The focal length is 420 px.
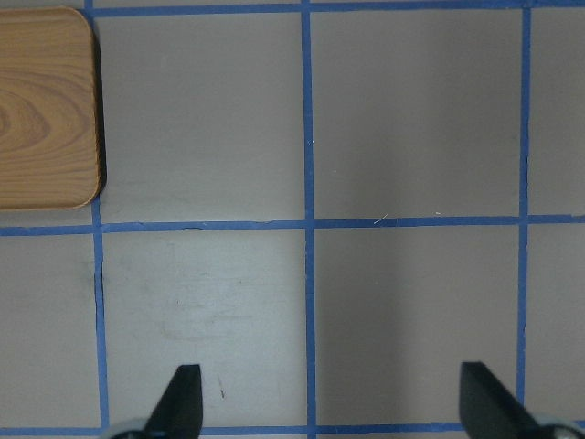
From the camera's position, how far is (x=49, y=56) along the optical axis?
0.466 metres

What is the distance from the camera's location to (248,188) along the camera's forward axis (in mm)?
475

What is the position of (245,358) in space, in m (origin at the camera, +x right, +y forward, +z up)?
(-0.059, 0.484, -0.160)

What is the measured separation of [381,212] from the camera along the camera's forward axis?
0.475 meters

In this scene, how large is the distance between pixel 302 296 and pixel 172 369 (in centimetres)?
17.1

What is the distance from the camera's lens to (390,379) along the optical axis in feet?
1.591

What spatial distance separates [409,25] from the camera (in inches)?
18.28

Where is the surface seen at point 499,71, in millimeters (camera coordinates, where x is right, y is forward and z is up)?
(224, 466, 162)

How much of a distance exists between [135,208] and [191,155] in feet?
0.288

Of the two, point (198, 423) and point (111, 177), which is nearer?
point (198, 423)

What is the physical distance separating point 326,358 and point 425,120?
290 mm

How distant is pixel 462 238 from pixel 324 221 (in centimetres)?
15.5

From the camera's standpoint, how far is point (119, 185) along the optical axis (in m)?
0.475

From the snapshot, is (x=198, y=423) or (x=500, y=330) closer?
(x=198, y=423)

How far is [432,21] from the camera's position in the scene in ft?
1.522

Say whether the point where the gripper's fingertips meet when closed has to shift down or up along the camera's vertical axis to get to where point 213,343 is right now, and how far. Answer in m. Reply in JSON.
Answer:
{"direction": "down", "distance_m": 0.084}

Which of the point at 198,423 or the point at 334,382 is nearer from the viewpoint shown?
the point at 198,423

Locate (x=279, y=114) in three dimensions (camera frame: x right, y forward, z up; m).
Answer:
(-0.019, 0.471, 0.116)

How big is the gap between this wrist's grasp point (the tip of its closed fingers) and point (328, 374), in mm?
347

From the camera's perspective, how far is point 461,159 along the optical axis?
1.546 feet

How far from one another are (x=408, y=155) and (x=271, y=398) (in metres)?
0.316

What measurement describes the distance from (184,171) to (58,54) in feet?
0.619

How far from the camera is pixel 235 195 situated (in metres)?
0.475

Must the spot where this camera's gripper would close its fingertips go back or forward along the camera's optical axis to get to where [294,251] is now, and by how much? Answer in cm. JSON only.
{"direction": "forward", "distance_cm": 31.7}

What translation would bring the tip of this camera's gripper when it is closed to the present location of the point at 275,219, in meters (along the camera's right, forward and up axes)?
(-0.035, 0.316, 0.057)
